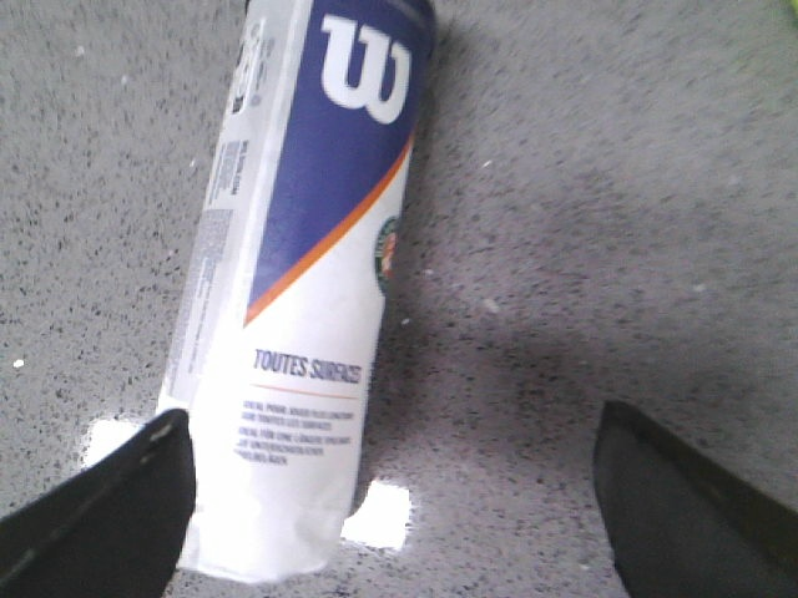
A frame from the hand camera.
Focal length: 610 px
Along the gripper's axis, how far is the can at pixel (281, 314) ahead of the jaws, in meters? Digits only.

0.085

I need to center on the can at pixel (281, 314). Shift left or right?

left

